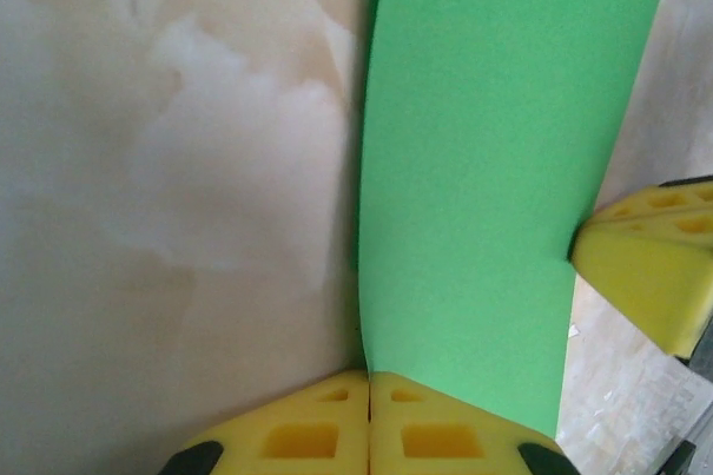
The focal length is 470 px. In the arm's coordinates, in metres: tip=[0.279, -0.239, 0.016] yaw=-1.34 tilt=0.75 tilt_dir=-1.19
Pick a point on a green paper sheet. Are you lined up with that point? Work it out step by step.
Green paper sheet: pixel (508, 41)
Where the gripper would land if it went straight down: (362, 389)
Error right in the picture ~ 0.036 m
Error up in the picture ~ 0.067 m
Picture right, in the arm's axes = (cos(yaw), sin(yaw)) = (cos(-1.34), sin(-1.34)) = (0.229, -0.973)
Picture up, in the arm's axes = (-sin(yaw), cos(yaw)) = (0.973, 0.229)
Move = error right * picture right + error up * picture up = 0.036 * (0.229, -0.973) + 0.067 * (0.973, 0.229) = (0.073, -0.020) m
Target = tip + move = (0.279, -0.239) + (0.073, -0.020) = (0.352, -0.259) m
Distance to move = sqrt(0.073**2 + (-0.020)**2) = 0.076 m
Lined up (within 0.02 m)? 0.076 >= 0.02, so no
